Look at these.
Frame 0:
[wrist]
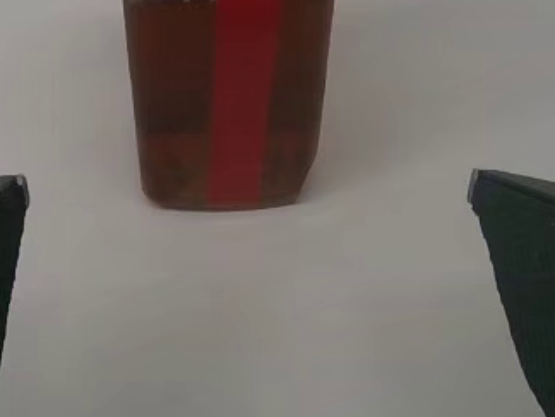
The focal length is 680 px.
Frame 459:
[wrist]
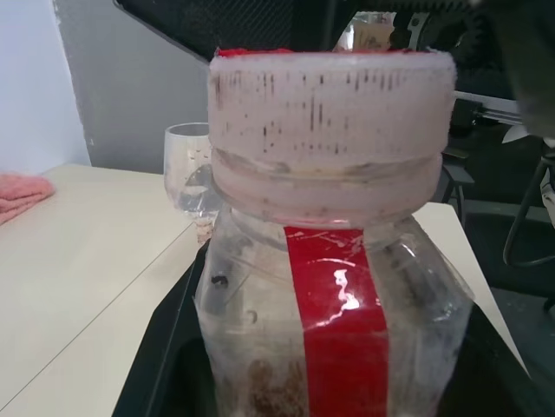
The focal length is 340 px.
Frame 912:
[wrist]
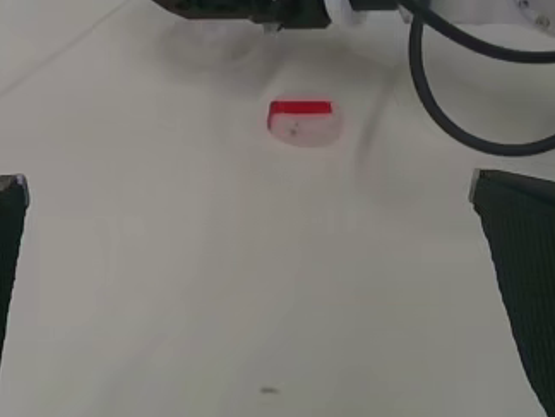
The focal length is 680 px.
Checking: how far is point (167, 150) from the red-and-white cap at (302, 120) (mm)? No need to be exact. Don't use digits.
seventy-two millimetres
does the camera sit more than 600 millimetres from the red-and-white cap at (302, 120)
nope
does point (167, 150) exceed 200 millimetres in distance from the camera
yep
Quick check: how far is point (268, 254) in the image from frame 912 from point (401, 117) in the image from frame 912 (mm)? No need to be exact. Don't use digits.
one hundred twenty-five millimetres
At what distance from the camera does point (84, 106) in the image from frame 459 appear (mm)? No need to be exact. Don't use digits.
seven hundred forty millimetres
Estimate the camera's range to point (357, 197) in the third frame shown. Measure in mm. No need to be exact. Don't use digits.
three hundred thirty millimetres
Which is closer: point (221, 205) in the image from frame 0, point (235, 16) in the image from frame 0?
point (235, 16) in the image from frame 0
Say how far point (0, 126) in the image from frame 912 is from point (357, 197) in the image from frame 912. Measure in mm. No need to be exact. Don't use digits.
one hundred ninety-eight millimetres
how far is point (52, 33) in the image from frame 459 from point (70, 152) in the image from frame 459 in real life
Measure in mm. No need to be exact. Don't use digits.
two hundred thirty-seven millimetres
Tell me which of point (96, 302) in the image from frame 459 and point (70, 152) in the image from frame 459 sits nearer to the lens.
point (96, 302) in the image from frame 459
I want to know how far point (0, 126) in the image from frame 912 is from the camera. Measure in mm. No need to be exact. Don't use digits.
three hundred sixty millimetres
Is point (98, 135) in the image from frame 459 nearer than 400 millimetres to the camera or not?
nope
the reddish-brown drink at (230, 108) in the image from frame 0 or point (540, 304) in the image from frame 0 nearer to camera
point (540, 304) in the image from frame 0
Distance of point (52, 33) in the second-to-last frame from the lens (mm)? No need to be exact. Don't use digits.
six hundred seventy-one millimetres
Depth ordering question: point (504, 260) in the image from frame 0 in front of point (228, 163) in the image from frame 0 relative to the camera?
yep
